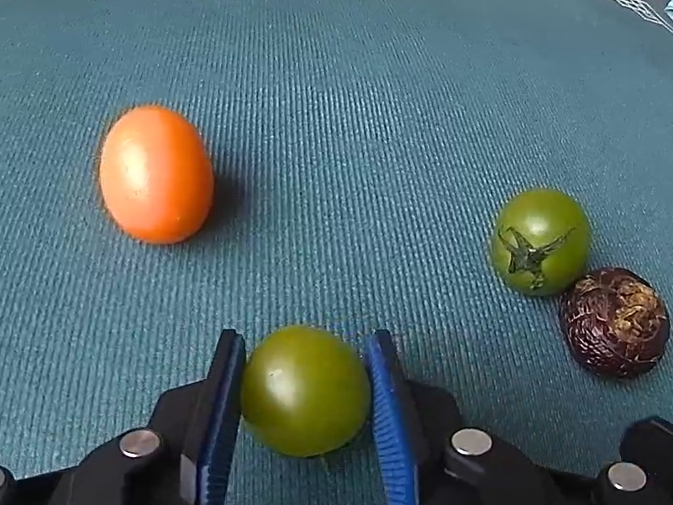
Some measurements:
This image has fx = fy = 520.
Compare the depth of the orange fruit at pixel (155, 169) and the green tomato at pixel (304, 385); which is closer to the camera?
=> The green tomato.
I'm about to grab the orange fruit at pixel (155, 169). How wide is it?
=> 33 millimetres.
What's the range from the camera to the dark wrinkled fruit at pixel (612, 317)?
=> 135 millimetres.
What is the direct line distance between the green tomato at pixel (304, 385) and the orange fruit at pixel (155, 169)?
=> 73 millimetres.
